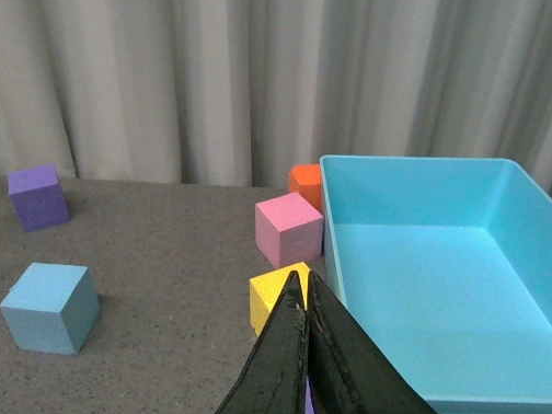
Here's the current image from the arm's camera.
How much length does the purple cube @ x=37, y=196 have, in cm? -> ~8.2 centimetres.
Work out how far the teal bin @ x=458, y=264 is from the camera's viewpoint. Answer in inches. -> ~20.5 inches.
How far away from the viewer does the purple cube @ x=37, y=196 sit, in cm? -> ~56.0 centimetres.
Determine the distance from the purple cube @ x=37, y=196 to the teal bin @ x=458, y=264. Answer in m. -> ~0.532 metres.
